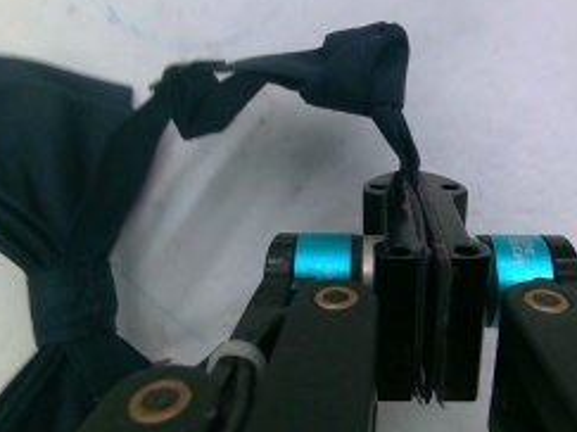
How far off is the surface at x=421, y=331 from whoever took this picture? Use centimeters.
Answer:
The depth is 8.3 centimeters.
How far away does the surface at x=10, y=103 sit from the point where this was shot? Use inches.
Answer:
5.0 inches from the camera.
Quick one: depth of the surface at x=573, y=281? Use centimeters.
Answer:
Depth: 7.8 centimeters.
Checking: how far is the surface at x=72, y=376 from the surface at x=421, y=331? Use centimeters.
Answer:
Looks like 7.5 centimeters.
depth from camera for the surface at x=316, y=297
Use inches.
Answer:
The surface at x=316, y=297 sits about 2.9 inches away.
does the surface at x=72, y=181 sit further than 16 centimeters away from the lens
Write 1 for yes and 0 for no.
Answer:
0
